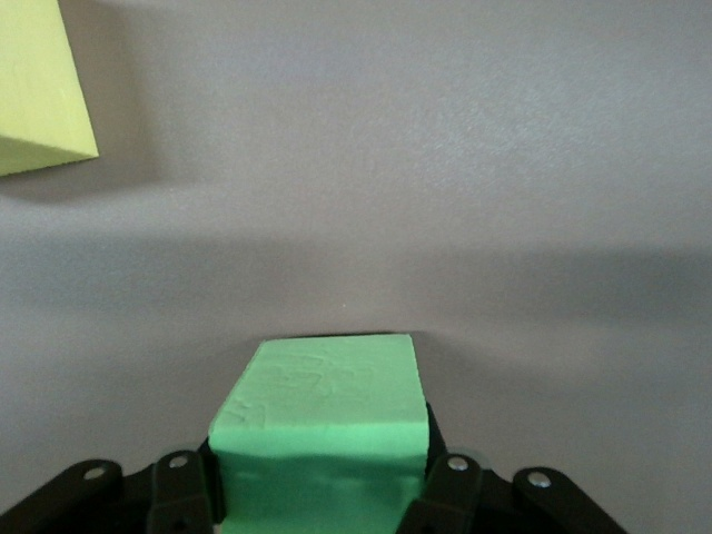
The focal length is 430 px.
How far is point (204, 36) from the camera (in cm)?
16.1
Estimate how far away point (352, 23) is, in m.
0.16
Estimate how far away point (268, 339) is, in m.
0.18
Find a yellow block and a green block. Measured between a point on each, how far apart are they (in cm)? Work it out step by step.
Yellow block: at (46, 127), depth ≈ 13.8 cm
Green block: at (319, 428), depth ≈ 11.3 cm
Gap across the image ≈ 12.6 cm
Depth gap = 13.8 − 11.3 = 2.5 cm
Straight-line distance = √(gap across the image² + depth gap²) = √(12.6² + 2.5²) = 12.8 cm
